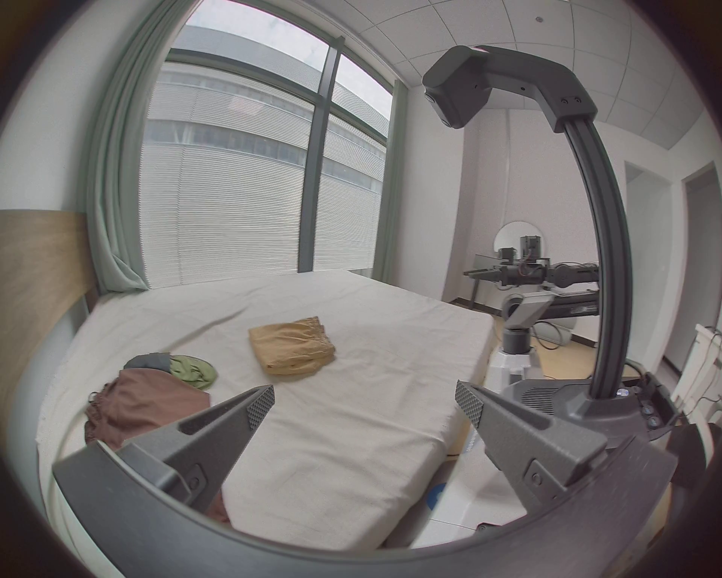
### Let me check the distance from the surface at (362, 210) to the surface at (308, 178). Give it in m.
about 0.72 m

### How far is it from the surface at (249, 158) over to the surface at (406, 246) (m)?
about 1.84 m

### What distance separates the surface at (275, 347) from the surface at (511, 222) (m)?
about 2.84 m

### How far does the surface at (362, 210) lie from the point of view of this shot (m)?
about 2.07 m

### The surface at (275, 347) and the surface at (406, 246): which one is nearer to the camera?
the surface at (275, 347)

